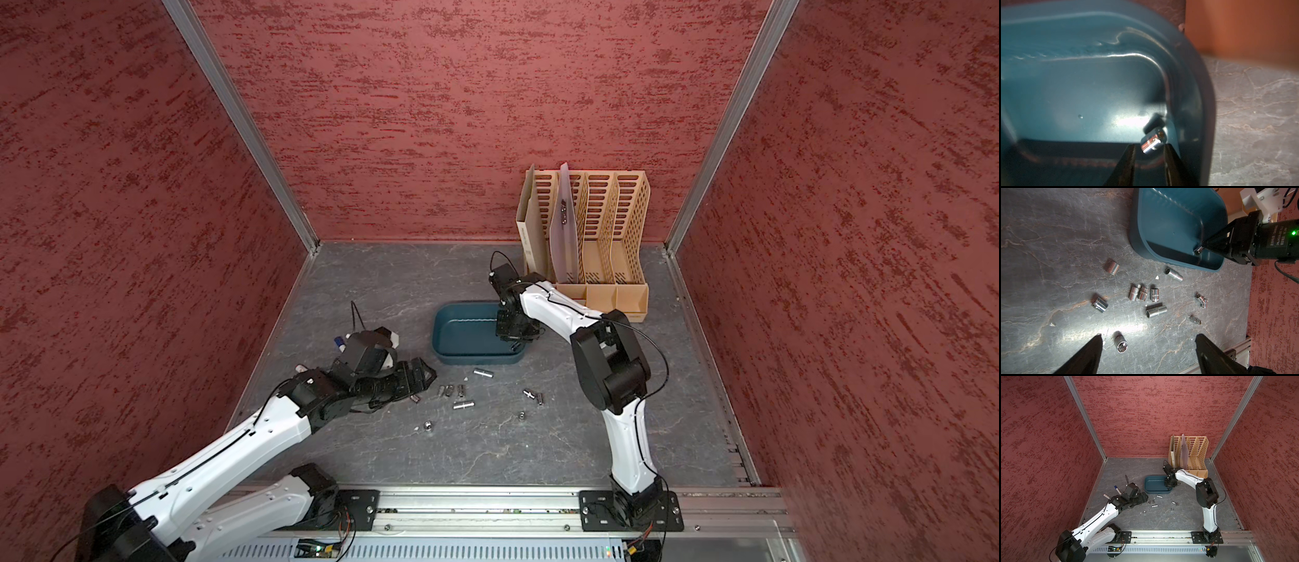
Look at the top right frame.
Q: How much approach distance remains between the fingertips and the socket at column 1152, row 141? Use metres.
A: 0.017
